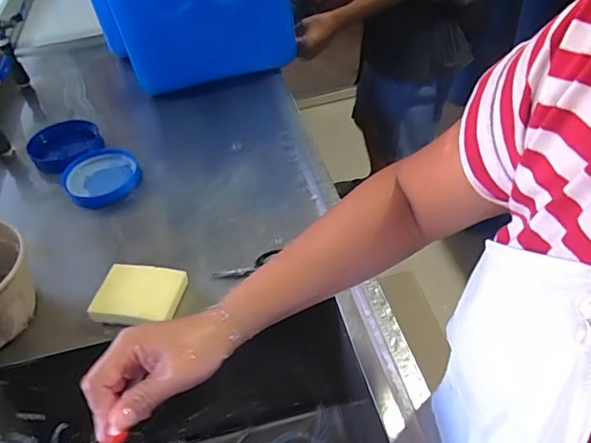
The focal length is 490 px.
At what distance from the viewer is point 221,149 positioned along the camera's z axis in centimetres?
85.7

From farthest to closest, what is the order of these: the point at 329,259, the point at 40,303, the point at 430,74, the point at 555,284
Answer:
the point at 430,74 → the point at 40,303 → the point at 329,259 → the point at 555,284

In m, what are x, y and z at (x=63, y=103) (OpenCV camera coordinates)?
(-0.550, -0.280, 1.156)

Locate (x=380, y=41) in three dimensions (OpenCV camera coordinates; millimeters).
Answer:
(201, -425, 1151)

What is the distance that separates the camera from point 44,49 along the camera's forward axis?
1.197 metres

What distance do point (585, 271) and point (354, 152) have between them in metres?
2.302

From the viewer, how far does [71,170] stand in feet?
2.652

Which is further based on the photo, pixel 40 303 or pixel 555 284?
pixel 40 303

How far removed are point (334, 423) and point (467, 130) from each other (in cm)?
67.3

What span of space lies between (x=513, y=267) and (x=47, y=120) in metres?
1.128

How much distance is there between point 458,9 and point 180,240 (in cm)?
86.9

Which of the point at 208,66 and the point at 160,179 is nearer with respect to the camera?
the point at 160,179

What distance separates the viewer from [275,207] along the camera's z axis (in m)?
0.749

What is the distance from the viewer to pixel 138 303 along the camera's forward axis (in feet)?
1.979

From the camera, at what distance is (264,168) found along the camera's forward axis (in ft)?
2.678

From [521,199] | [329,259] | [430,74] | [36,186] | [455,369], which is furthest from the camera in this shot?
[430,74]

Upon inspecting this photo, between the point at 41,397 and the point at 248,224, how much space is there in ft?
1.198

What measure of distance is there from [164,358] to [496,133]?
283 millimetres

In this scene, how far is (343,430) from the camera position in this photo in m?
0.856

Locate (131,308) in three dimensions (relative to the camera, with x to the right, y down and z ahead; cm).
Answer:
(-20.0, 10.6, 59.6)

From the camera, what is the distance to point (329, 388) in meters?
0.871

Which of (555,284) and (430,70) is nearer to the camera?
(555,284)

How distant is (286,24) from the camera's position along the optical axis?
0.989 m
